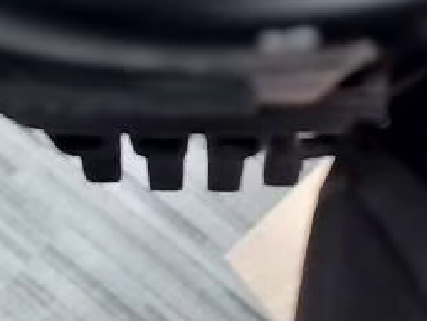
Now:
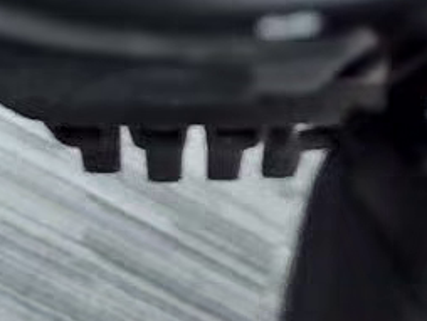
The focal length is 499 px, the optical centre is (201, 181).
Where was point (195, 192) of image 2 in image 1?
hidden
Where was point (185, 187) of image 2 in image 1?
hidden
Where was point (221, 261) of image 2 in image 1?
out of view
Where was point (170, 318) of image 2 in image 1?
out of view
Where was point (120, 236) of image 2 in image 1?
out of view
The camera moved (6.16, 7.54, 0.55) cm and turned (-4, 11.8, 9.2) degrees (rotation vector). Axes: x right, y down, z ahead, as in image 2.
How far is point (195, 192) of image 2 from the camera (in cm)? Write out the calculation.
Same point in image 1: hidden, so can't triangulate
Depth by eye ≈ 63.4 cm
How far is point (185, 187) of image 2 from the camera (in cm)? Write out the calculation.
Same point in image 1: hidden, so can't triangulate
Depth by eye ≈ 63.1 cm
